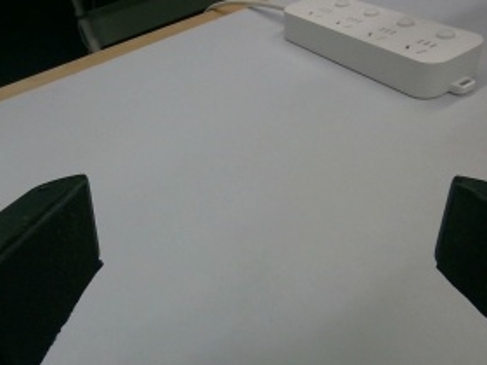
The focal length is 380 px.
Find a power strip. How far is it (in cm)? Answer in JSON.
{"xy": [416, 54], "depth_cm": 30.0}
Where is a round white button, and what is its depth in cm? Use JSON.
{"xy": [446, 33], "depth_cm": 31.6}
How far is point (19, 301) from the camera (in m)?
0.067
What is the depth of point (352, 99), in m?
0.326
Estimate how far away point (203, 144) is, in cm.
31.3
